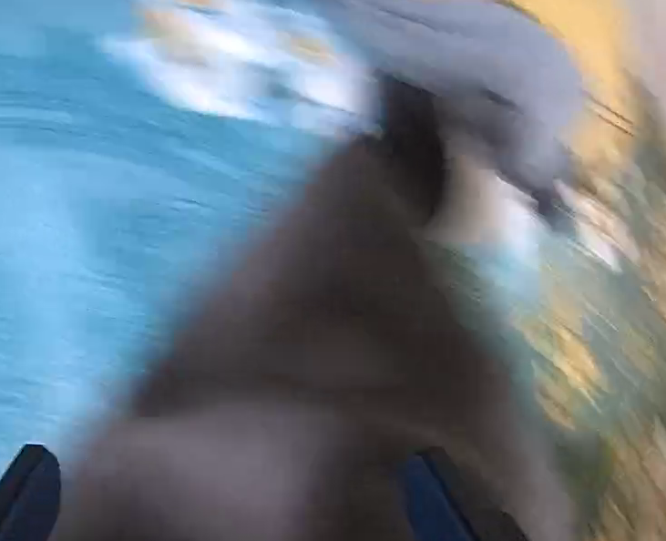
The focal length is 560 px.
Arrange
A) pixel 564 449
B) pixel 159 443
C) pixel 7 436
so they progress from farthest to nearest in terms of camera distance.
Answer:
pixel 564 449 > pixel 159 443 > pixel 7 436

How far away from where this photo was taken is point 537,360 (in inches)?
15.14

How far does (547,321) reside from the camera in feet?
1.35

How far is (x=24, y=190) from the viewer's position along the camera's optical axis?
0.561ft

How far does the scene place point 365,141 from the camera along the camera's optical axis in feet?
1.00

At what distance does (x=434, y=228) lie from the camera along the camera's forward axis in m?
0.30

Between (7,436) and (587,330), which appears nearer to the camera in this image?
(7,436)

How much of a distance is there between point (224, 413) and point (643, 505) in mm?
563

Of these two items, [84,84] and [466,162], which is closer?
[84,84]

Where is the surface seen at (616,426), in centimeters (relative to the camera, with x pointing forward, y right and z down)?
(48.7, 28.5, 14.5)

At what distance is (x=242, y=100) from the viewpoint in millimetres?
253

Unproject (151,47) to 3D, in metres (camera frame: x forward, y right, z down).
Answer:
(0.225, -0.076, -0.100)

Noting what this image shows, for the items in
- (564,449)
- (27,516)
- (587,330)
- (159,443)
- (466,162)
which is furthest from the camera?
(587,330)

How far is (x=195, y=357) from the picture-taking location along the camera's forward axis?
200 mm

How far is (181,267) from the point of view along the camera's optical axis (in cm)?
20.8

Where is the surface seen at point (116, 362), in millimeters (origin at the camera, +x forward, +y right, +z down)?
(179, -73, 31)

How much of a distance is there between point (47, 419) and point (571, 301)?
0.42 m

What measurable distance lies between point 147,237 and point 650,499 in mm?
645

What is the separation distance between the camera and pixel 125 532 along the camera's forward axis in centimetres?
16.0

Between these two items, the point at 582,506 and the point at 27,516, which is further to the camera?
the point at 582,506

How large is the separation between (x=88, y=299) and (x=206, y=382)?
0.05m

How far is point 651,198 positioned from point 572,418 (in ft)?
2.00

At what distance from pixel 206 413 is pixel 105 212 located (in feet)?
0.27
